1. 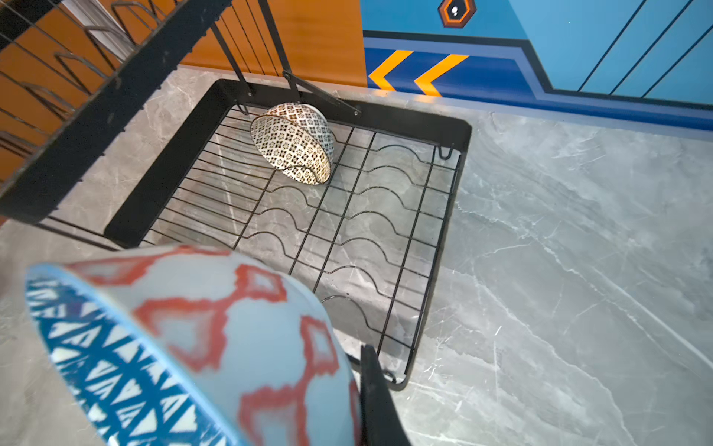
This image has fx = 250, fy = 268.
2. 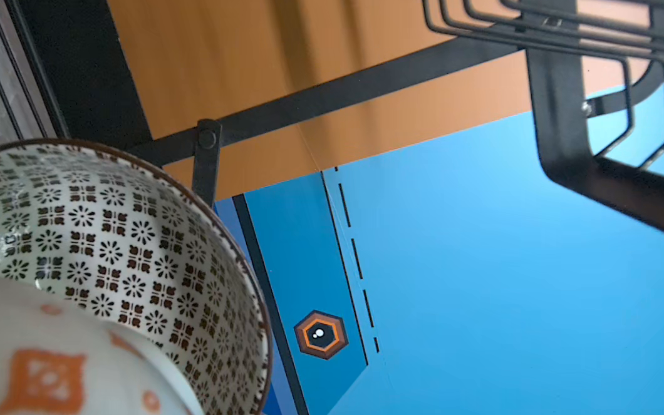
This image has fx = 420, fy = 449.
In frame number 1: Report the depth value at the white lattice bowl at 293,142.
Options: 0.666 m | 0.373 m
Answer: 0.373 m
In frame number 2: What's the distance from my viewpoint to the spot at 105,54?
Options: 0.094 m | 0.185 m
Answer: 0.185 m
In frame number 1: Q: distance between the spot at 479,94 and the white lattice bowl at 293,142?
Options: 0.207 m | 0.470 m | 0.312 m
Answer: 0.312 m
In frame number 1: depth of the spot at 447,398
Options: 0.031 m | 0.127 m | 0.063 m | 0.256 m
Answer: 0.256 m
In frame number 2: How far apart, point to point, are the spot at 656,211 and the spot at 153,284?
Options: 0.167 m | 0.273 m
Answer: 0.167 m
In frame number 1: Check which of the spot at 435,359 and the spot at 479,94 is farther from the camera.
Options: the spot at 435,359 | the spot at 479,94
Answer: the spot at 479,94
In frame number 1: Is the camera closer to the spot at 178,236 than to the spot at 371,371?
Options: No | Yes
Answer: No
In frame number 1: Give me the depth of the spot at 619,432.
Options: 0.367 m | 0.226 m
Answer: 0.226 m
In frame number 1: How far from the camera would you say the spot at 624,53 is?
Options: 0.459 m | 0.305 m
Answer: 0.305 m
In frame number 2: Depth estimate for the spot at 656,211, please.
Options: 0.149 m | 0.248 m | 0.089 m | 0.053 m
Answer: 0.149 m
